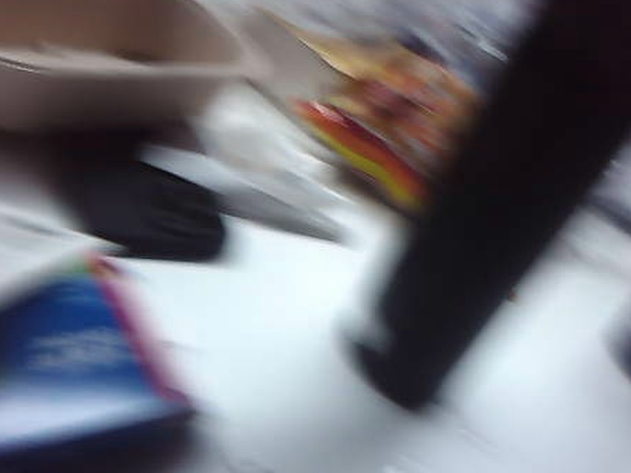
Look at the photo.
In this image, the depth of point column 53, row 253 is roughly 23.7 cm.
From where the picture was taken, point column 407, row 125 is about 42.4 cm away.
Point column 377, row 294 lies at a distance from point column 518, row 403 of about 11.2 cm.
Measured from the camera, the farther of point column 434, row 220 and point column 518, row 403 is point column 518, row 403.
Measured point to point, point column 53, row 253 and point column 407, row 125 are 25.7 cm apart.
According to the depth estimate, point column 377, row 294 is 30.0 cm from the camera.
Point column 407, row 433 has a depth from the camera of 29.2 cm.
